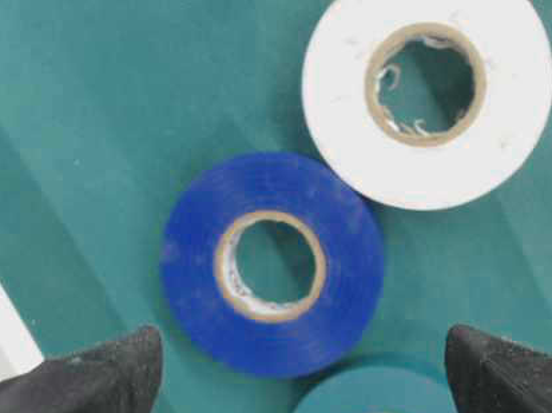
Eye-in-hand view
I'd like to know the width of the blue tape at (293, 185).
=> Around 0.073 m across.
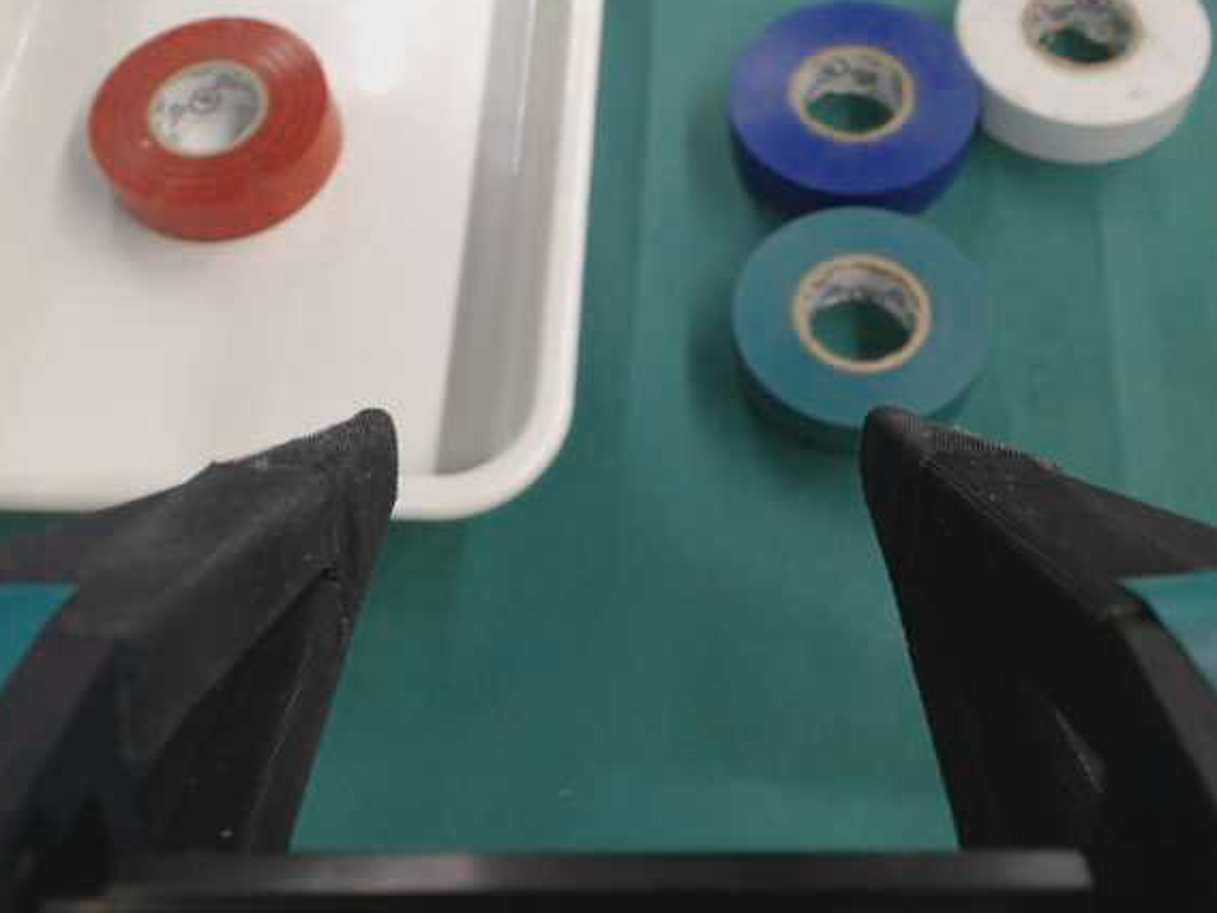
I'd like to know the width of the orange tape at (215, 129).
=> Around 0.071 m across.
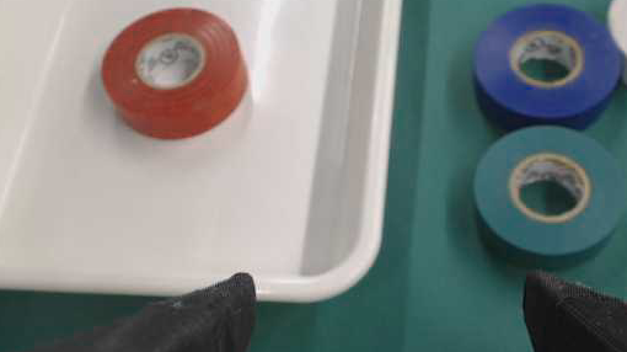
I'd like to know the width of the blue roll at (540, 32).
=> Around 0.075 m across.
